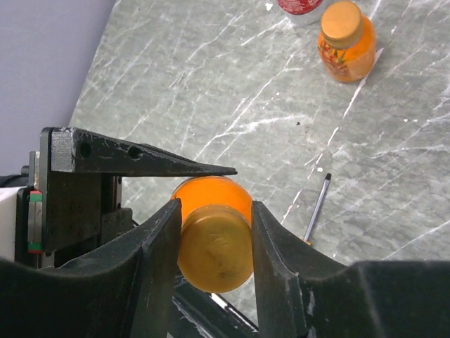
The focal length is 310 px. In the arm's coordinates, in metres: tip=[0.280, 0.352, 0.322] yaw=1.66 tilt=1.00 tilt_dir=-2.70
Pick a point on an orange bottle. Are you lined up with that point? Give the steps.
Orange bottle: pixel (347, 35)
Where the gripper would land if it went straight down: (215, 205)
Offset right in the image ~ 0.040 m
Offset up in the image ~ 0.155 m
Image right, in the arm's axes = (cos(yaw), sin(yaw)) = (cos(1.66), sin(1.66)) = (-0.089, 0.996)
Image up, in the arm's axes = (-sin(yaw), cos(yaw)) = (-0.996, -0.089)
Move = offset right * image right + offset up * image up = 0.040 * (-0.089, 0.996) + 0.155 * (-0.996, -0.089) = (-0.158, 0.026) m
Target = tip + move = (0.280, 0.352) + (-0.158, 0.026) = (0.122, 0.378) m
Length of the move = sqrt((-0.158)**2 + 0.026**2) = 0.160 m
Lined up (within 0.02 m)? 0.160 >= 0.02, so no
